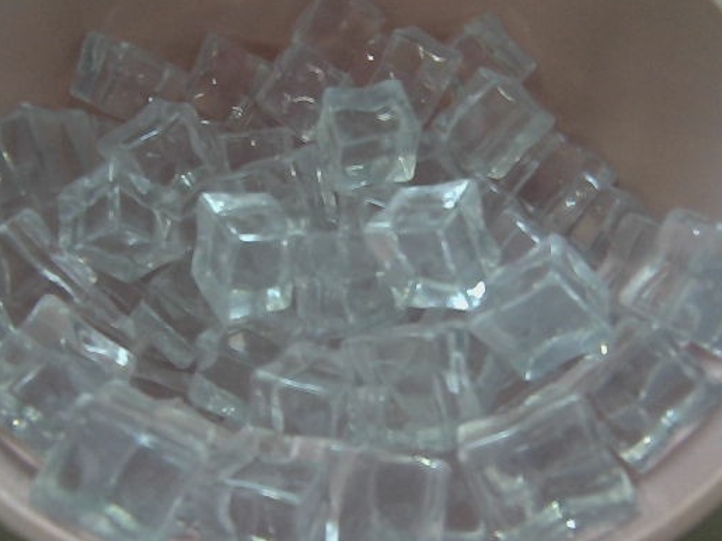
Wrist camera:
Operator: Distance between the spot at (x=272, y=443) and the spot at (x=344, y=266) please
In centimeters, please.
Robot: Just about 5 centimeters.
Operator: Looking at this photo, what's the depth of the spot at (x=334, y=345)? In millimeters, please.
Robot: Roughly 155 millimeters from the viewpoint.
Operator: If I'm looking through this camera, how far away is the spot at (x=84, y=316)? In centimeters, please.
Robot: Roughly 15 centimeters from the viewpoint.
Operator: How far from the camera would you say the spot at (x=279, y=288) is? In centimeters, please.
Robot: About 16 centimeters.
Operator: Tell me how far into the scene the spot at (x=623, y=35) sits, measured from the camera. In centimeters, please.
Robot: Around 18 centimeters.
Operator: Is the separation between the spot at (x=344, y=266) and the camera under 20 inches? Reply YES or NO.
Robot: YES.
